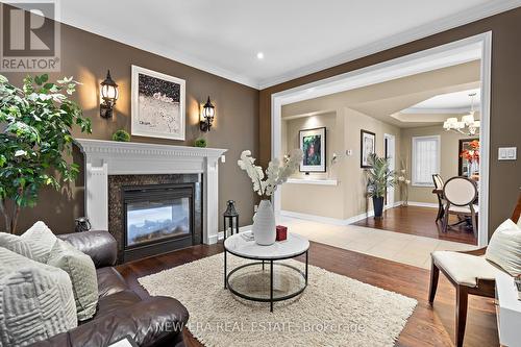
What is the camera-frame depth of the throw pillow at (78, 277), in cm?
118.8
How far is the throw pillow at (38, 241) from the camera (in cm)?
134.2
